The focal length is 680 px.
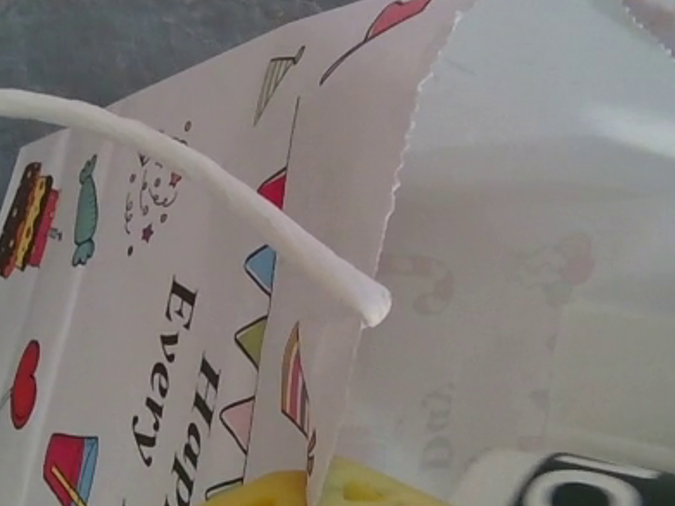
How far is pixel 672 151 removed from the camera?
0.566ft

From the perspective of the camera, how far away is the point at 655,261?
0.187m

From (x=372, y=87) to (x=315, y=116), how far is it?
0.015m

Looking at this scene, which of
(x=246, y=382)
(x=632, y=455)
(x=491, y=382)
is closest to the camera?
(x=246, y=382)

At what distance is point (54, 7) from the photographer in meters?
0.367

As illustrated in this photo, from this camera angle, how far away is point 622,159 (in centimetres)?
17.8

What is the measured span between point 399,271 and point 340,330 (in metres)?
0.146

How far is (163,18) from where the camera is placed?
40.4 cm

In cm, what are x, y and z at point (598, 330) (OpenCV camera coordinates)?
(7.5, 2.2, 19.7)

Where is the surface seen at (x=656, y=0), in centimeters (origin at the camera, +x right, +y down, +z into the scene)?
(31.0, -24.5, 66.4)

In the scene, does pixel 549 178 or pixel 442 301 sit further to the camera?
pixel 442 301

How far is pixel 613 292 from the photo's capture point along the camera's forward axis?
0.194 m

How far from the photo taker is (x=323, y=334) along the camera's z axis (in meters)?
0.087

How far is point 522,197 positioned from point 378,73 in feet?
0.390

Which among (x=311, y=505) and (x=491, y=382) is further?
(x=491, y=382)

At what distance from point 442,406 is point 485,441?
1.8 centimetres

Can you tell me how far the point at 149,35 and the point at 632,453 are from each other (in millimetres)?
338

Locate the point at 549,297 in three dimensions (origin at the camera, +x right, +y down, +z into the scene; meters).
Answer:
(0.063, 0.013, 0.205)

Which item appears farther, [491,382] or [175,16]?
[175,16]

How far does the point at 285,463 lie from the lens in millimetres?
93

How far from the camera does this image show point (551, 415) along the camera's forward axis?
20.6cm

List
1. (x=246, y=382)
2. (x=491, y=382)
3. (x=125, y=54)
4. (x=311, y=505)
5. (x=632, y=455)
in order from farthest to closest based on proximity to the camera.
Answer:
1. (x=125, y=54)
2. (x=491, y=382)
3. (x=632, y=455)
4. (x=246, y=382)
5. (x=311, y=505)

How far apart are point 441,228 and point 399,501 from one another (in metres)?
0.144
